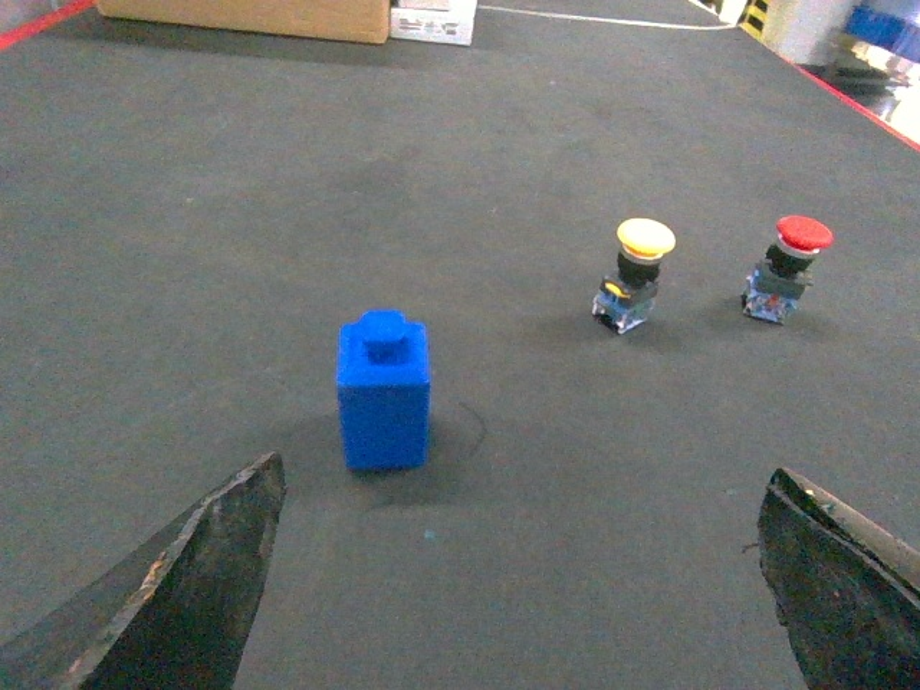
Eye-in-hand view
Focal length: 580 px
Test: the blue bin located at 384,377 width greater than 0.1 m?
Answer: no
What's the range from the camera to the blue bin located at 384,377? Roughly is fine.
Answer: The distance between the lens and the blue bin located at 384,377 is 29 cm.
